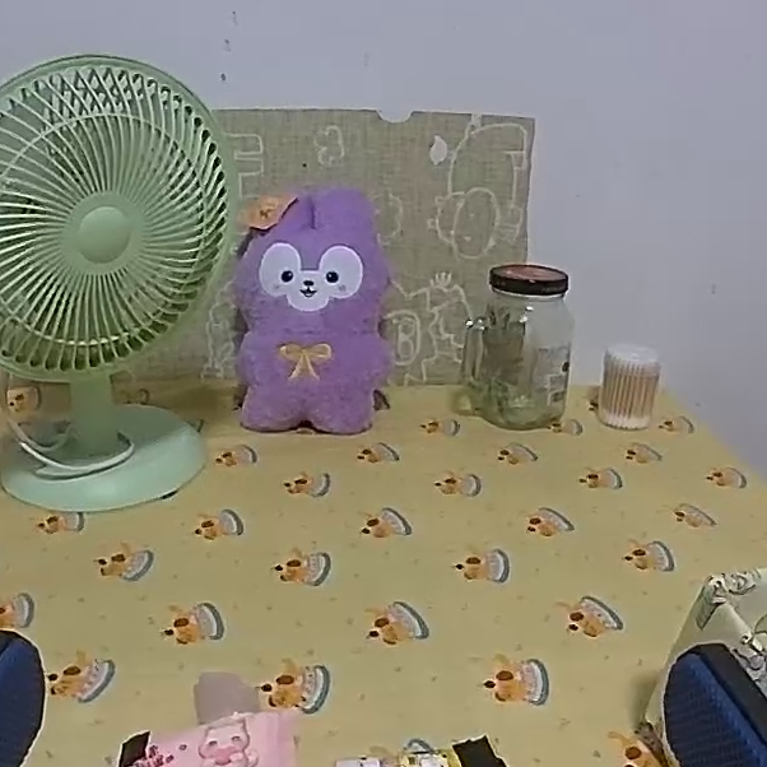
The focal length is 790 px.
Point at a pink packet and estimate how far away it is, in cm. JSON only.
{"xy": [215, 752], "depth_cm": 31.7}
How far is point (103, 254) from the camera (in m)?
0.456
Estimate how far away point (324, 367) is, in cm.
67.2
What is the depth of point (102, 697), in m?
0.376
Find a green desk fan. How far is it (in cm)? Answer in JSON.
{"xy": [75, 280], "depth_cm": 45.6}
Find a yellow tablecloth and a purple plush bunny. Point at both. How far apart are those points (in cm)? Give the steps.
Yellow tablecloth: pixel (343, 573), depth ≈ 49.0 cm
Purple plush bunny: pixel (311, 319), depth ≈ 66.7 cm
Offset across the image ≈ 18.5 cm
Depth offset = 66.7 − 49.0 = 17.7 cm
Total distance = √(offset across the image² + depth offset²) = √(18.5² + 17.7²) = 25.6 cm
